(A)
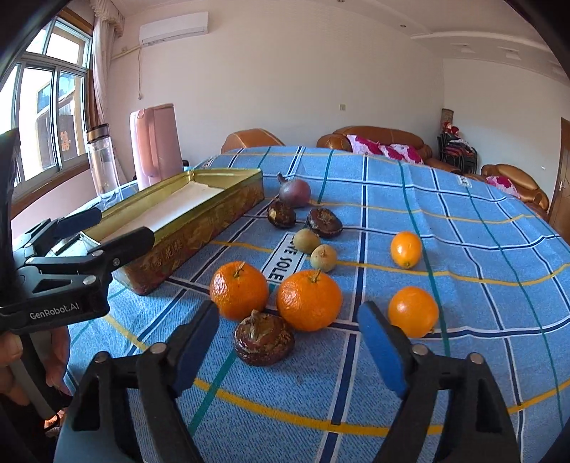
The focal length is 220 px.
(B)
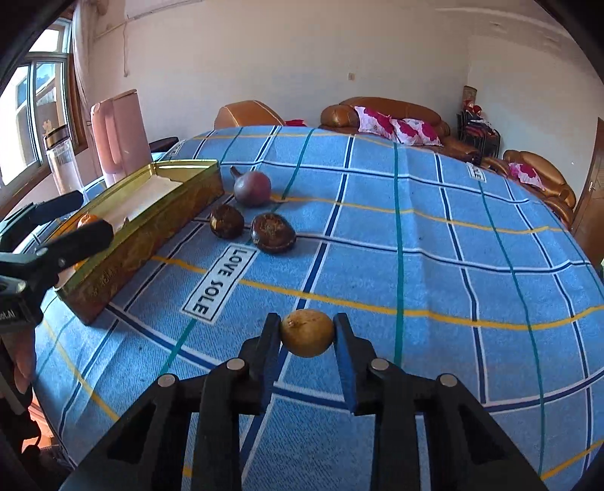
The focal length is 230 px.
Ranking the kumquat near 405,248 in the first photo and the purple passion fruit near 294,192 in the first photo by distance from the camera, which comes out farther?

purple passion fruit

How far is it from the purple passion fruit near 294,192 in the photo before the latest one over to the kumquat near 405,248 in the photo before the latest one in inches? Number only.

7.3

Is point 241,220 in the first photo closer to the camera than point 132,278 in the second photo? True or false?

False.

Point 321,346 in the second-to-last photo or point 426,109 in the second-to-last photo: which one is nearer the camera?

point 321,346 in the second-to-last photo

